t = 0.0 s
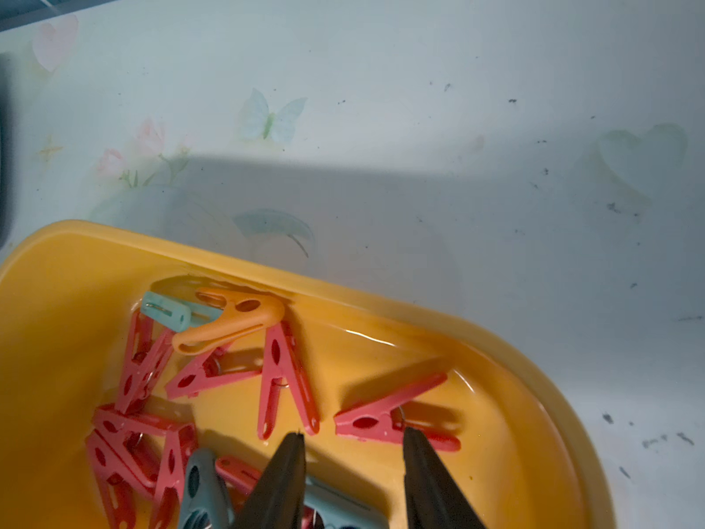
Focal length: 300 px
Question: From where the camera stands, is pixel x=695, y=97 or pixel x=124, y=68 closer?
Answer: Pixel x=695, y=97.

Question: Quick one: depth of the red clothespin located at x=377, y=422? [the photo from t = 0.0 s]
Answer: About 13.5 centimeters.

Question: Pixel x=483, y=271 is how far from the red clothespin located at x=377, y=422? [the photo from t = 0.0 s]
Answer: About 8.5 centimeters.

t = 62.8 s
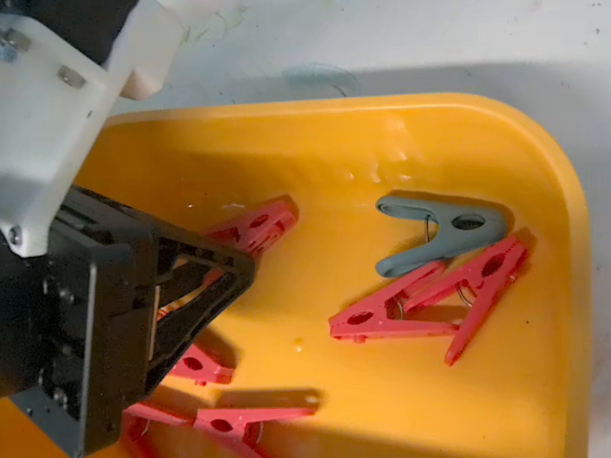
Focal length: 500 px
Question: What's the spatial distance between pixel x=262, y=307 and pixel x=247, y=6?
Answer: About 19.6 centimeters.

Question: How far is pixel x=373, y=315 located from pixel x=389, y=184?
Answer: About 5.8 centimeters.

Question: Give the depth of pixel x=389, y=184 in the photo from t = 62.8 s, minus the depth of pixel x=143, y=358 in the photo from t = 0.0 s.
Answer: 6.5 centimeters.

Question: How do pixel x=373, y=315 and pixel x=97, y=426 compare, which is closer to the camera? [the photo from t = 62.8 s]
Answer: Pixel x=97, y=426.

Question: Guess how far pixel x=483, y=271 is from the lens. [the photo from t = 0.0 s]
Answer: About 15.1 centimeters.

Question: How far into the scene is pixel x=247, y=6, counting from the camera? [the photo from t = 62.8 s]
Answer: About 34.5 centimeters.

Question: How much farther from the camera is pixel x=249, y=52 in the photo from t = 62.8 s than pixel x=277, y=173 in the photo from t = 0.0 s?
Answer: 14.1 centimeters.

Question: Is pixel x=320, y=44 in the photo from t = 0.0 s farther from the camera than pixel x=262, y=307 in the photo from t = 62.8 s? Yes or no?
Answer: No.

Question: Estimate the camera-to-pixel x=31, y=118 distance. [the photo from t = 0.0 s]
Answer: About 25.4 centimeters.

